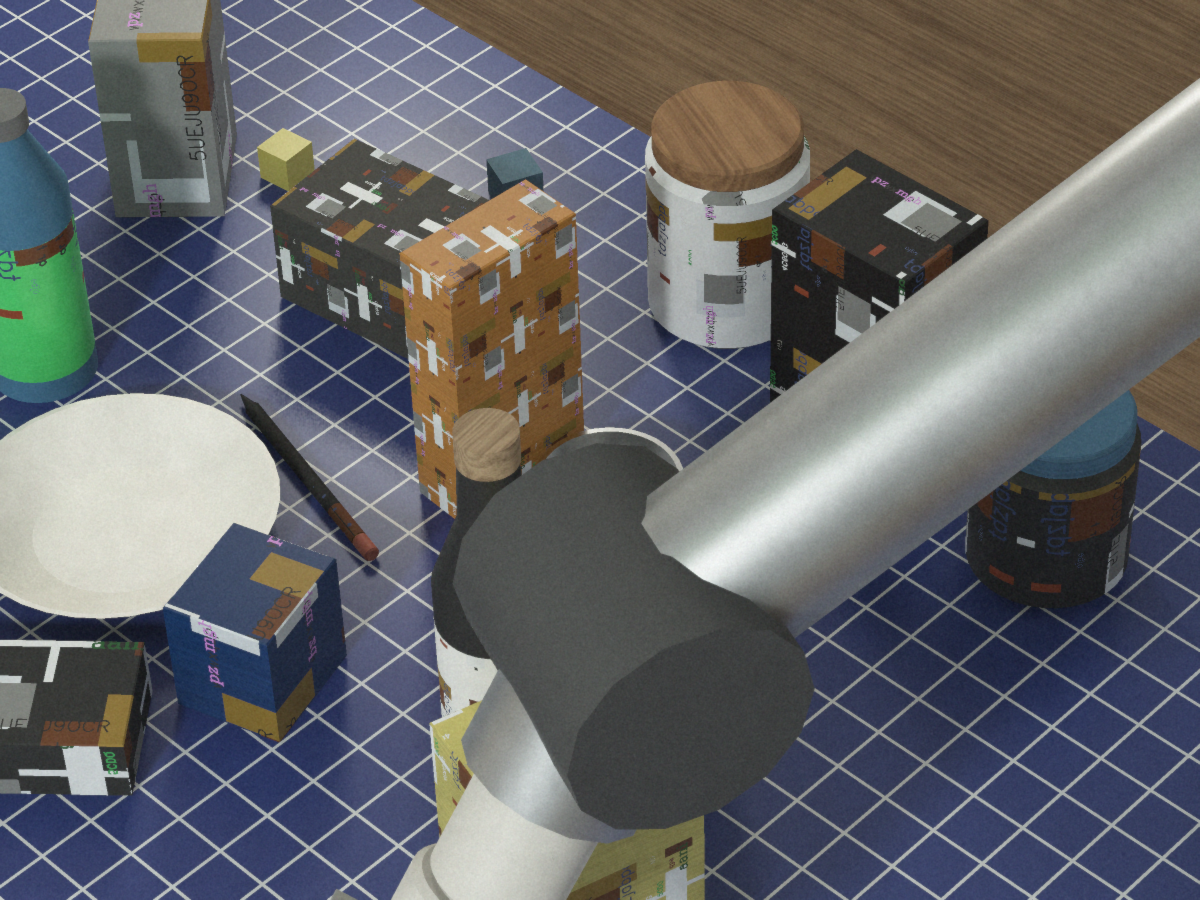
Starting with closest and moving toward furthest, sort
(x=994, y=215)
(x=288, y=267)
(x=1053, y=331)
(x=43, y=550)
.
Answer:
(x=1053, y=331), (x=43, y=550), (x=288, y=267), (x=994, y=215)

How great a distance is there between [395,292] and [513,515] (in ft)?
1.969

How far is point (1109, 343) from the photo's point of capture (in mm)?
1238

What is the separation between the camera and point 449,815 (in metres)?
1.520

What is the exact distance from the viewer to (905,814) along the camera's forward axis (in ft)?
5.429

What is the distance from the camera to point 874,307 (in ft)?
5.656

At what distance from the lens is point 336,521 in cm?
180.4

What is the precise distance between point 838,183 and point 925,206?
0.048m

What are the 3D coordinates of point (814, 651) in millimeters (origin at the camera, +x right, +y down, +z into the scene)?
(109, 102, 1735)

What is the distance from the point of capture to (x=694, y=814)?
1295 mm

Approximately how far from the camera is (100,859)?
5.402 feet

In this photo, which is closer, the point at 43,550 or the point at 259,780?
the point at 259,780

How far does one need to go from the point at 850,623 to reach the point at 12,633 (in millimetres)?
430

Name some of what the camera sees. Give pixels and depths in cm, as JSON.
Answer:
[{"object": "pen", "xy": [311, 480], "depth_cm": 182.4}, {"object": "plate", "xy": [124, 501], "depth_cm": 182.2}]

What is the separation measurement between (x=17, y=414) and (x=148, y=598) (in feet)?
0.585

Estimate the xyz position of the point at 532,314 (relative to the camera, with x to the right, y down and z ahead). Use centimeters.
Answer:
(-3.4, -6.9, 175.0)

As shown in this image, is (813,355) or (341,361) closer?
(813,355)

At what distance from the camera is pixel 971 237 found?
172.6 cm
